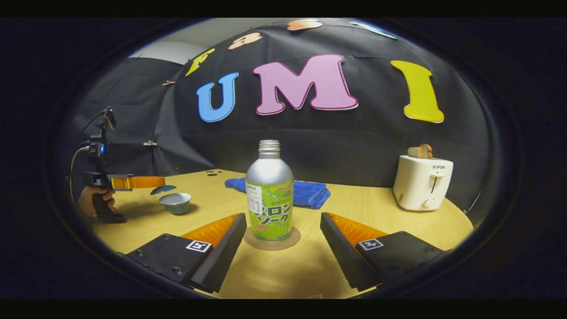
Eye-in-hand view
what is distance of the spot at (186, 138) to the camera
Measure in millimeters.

759 mm

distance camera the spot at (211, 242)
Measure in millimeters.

81 mm

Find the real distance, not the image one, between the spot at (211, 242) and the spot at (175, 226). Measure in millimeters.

243 mm

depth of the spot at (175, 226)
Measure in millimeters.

218 mm

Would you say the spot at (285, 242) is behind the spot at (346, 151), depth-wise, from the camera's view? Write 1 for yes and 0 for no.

0

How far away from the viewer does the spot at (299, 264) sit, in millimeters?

156 mm

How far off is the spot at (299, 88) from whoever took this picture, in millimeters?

457 mm

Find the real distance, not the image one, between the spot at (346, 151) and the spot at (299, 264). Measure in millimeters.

430 mm

